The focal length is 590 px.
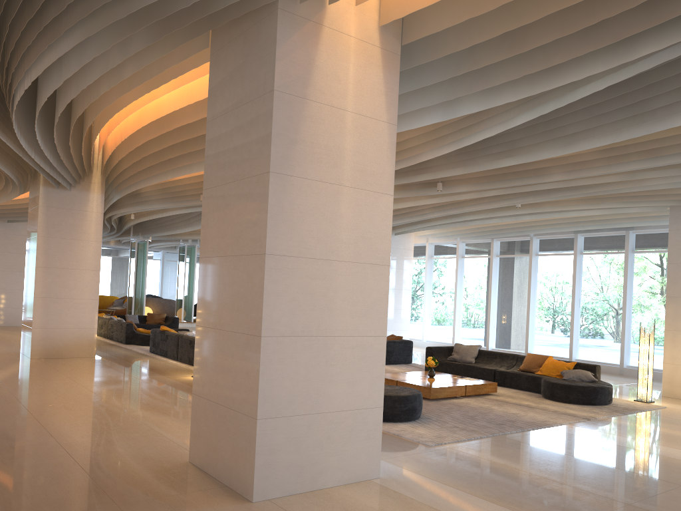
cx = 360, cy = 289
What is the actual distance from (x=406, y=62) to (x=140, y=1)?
246cm

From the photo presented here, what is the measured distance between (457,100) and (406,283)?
12.3m

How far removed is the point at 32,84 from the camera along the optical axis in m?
8.88

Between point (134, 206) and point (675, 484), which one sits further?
point (134, 206)

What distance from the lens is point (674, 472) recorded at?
230 inches

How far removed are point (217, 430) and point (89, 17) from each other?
11.3 ft

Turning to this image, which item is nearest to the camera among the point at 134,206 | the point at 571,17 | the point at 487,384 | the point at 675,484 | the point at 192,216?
the point at 571,17

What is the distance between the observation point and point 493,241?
1752 cm

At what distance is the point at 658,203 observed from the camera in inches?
420

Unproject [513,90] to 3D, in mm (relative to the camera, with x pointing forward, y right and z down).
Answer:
(5567, 1436, -1875)

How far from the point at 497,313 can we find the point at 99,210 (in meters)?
11.1

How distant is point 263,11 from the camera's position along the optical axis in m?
4.67

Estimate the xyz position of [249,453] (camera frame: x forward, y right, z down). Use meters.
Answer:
(4.52, -0.86, 1.25)

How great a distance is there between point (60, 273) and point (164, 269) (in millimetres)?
19182

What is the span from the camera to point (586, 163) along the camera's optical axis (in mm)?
8417

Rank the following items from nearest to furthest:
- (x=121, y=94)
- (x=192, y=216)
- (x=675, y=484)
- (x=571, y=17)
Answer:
(x=571, y=17) < (x=675, y=484) < (x=121, y=94) < (x=192, y=216)

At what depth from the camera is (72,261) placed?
12.4m

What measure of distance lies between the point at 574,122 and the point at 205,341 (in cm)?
497

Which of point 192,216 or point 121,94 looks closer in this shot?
point 121,94

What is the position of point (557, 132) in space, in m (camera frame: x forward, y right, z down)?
(7.25, 2.42, -1.93)

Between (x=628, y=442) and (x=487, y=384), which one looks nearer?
(x=628, y=442)

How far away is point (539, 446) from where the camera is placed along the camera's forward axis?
668cm

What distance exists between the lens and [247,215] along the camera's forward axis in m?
4.73
